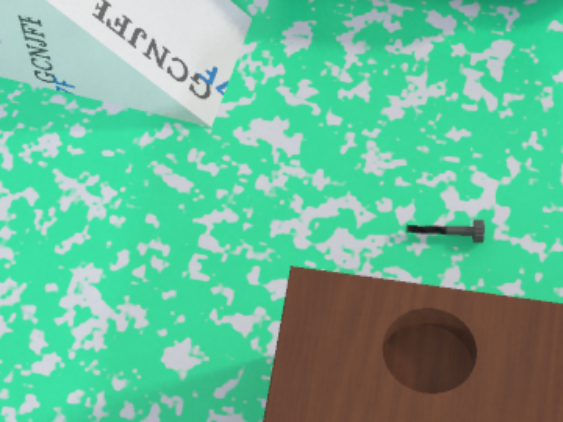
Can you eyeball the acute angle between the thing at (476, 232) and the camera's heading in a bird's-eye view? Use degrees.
86

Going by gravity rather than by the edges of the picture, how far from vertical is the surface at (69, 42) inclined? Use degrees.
0

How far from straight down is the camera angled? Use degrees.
29

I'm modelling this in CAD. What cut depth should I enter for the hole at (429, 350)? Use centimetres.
1

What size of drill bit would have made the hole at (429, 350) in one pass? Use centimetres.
2

